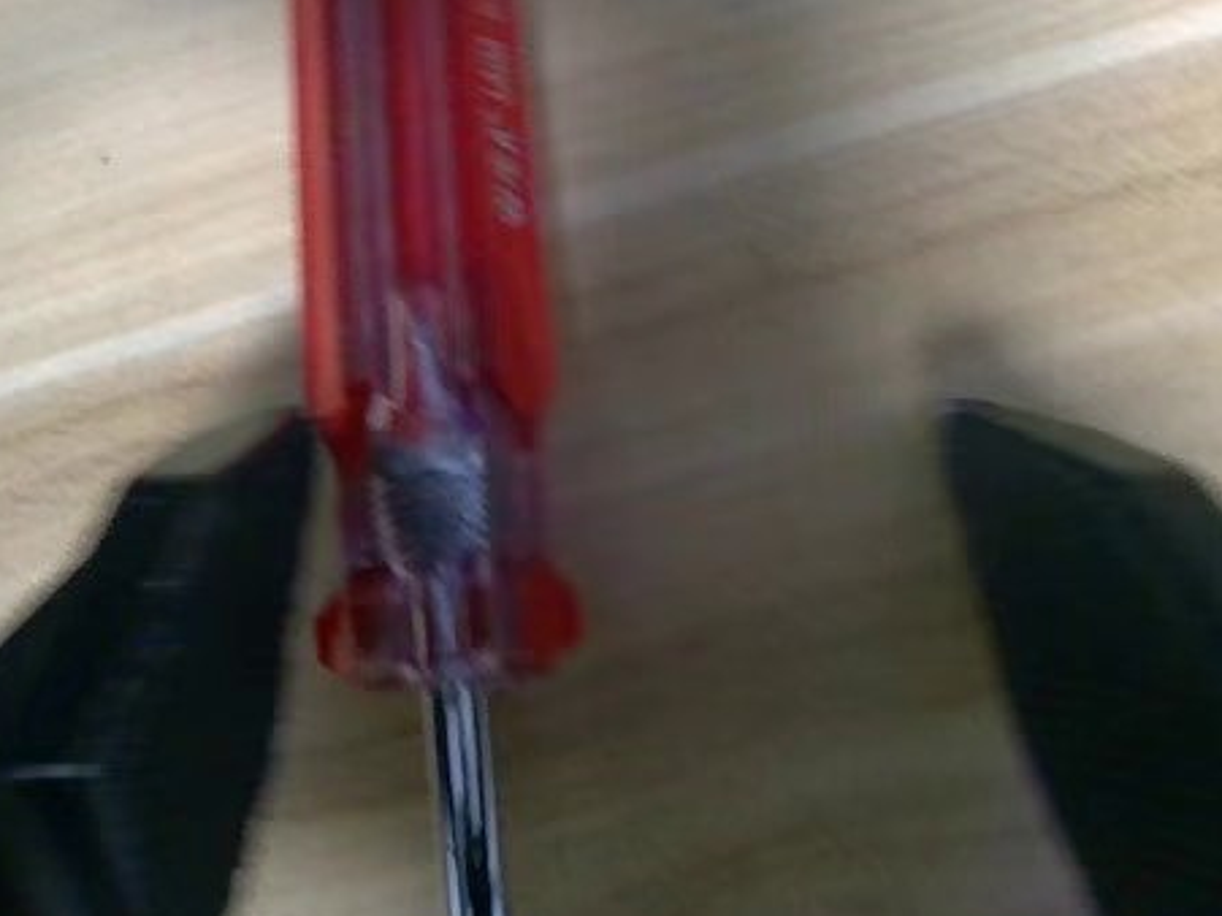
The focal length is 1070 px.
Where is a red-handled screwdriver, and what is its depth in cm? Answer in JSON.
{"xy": [429, 239], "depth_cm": 10.0}
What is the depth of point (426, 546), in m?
0.094
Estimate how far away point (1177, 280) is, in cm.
11.0
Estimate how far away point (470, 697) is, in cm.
9.8
